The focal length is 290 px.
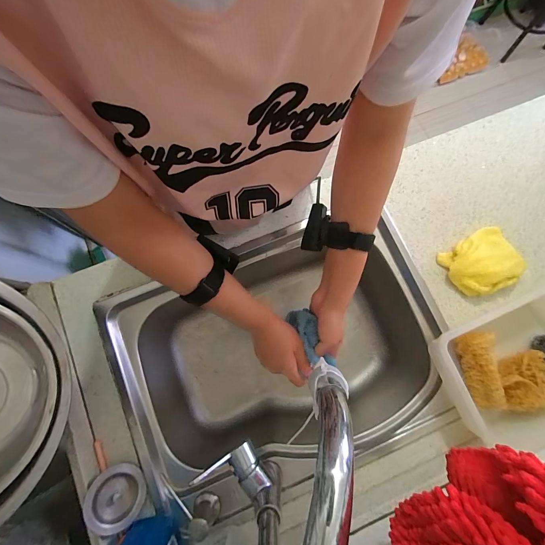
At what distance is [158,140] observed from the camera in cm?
21.6

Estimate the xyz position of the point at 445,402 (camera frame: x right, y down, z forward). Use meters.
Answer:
(0.302, 0.228, 0.496)

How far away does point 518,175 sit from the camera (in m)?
0.590

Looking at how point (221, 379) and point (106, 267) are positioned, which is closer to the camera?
point (106, 267)

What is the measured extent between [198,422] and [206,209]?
487 millimetres

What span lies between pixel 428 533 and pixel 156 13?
0.429 metres

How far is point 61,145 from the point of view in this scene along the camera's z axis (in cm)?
20.6

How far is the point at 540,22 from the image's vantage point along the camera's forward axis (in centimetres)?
153.4

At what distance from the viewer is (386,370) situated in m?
0.640

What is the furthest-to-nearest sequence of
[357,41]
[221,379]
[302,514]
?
1. [221,379]
2. [302,514]
3. [357,41]

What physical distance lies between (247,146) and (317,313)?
263 mm

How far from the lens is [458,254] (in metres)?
0.529

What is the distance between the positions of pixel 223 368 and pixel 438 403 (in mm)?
445

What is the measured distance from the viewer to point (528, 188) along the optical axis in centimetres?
58.3

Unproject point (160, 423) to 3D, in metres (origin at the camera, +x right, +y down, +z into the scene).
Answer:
(-0.197, 0.266, 0.493)

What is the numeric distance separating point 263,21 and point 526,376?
0.586m

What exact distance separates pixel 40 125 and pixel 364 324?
0.675m

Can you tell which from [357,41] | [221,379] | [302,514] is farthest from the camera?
[221,379]

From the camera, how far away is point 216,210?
346 millimetres

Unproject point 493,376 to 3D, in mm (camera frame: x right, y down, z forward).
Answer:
(350, 166, 451)

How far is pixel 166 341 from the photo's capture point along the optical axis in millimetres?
622

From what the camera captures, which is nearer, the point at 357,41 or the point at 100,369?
the point at 357,41

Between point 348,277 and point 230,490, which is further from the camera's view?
point 230,490
